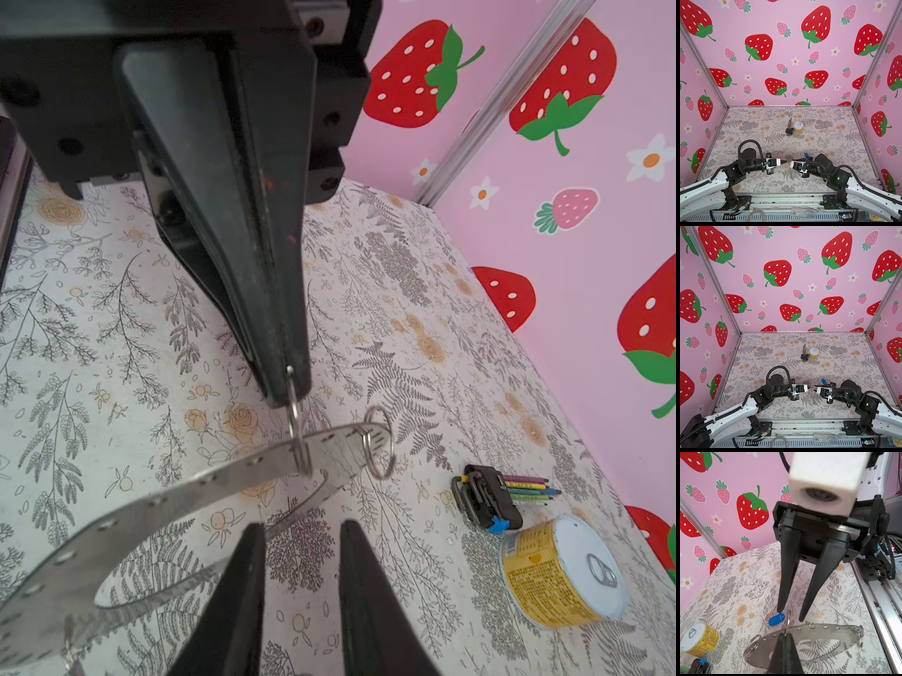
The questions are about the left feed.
The lateral offset of the white lid @ (589, 563) from the gripper fingertips is 9.7 in to the right.
Ignoring sideways offset, the white lid @ (589, 563) is ahead of the fingertips along the gripper's pointing direction by 5.5 in.
The gripper's vertical error to the white lid @ (589, 563), expressed in its own frame, is 8.8 in down.
